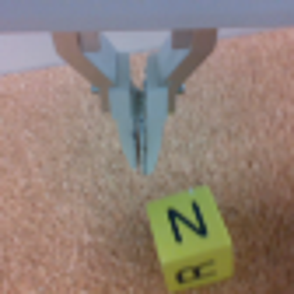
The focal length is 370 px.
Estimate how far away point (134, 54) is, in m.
0.344
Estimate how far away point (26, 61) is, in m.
0.349
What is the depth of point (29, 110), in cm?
31.3
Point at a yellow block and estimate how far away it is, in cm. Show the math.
Position in the image: (194, 243)
Edge pixels: (160, 246), (224, 230)
Span in pixels = √((224 - 160)² + (246 - 230)²) = 66 px
Real span ≈ 3.1 cm
Distance = focal length × real span / span in pixels = 370 × 3.1 / 66 = 17.4 cm
